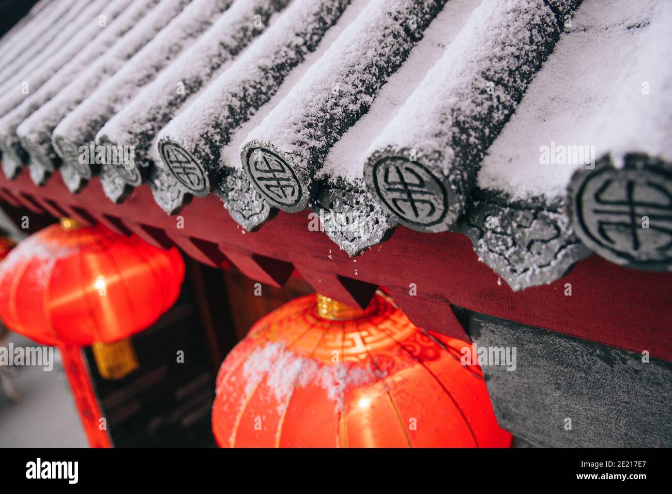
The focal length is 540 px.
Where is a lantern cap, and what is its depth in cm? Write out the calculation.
Pixel: (336, 309)
Edges: (317, 304), (365, 314)
Span in pixels = sqrt((365 - 317)^2 + (314 - 304)^2) = 49 px
Actual span: about 8.2 cm
Distance from the camera = focal length * actual span / span in pixels = 540 * 8.2 / 49 = 90.4 cm
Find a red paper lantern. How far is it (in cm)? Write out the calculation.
Pixel: (349, 383)
Edges: (218, 375), (486, 393)
Span in pixels = sqrt((486 - 218)^2 + (393 - 375)^2) = 269 px
Actual span: about 40.2 cm
Distance from the camera = focal length * actual span / span in pixels = 540 * 40.2 / 269 = 80.7 cm
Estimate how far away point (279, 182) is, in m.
0.542
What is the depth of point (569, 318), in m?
0.555
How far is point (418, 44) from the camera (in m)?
0.614
